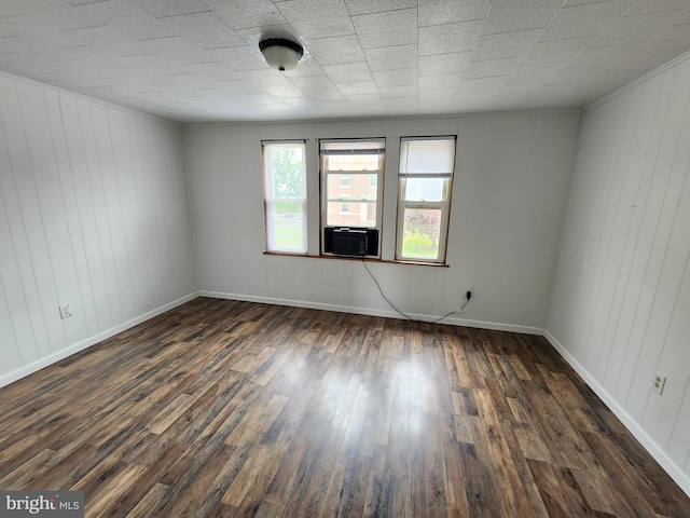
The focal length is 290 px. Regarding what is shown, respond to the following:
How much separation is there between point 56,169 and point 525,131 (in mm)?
4431

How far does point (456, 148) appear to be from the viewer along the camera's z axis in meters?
3.14

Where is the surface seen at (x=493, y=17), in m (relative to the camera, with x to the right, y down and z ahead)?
(0.72, -1.17, 1.40)

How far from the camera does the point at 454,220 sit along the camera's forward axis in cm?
328

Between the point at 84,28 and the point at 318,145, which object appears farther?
the point at 318,145

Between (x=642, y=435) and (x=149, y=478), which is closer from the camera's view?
(x=149, y=478)

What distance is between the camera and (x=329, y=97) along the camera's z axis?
8.58 ft

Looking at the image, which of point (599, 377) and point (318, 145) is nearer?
point (599, 377)

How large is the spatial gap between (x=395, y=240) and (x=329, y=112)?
1.61 m

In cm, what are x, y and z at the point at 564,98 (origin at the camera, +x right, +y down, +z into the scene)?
(193, -141, 254)

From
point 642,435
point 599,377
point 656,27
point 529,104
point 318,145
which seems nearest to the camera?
point 656,27

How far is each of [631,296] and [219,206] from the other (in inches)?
171

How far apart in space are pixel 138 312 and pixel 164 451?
7.43 feet

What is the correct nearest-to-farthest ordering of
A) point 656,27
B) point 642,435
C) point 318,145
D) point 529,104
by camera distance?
point 656,27
point 642,435
point 529,104
point 318,145

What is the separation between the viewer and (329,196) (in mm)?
3660

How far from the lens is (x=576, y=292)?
2707 mm

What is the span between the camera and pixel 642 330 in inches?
75.5

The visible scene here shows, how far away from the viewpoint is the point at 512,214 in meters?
3.12

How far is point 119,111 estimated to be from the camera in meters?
3.01

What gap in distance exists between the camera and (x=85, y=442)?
5.78 ft

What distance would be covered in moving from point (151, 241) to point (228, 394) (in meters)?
2.35

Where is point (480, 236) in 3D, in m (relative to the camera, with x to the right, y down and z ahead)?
(1.52, -0.25, 3.25)

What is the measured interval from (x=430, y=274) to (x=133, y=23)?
10.6ft
